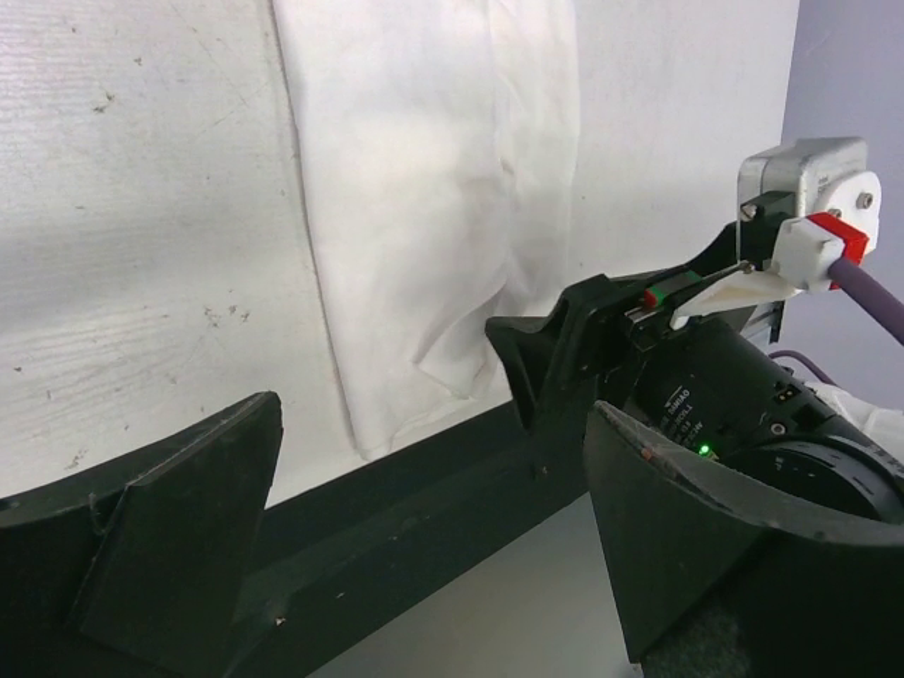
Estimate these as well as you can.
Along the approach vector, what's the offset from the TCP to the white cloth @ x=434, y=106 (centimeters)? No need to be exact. roughly 23cm
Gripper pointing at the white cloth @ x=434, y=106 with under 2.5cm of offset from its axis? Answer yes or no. no
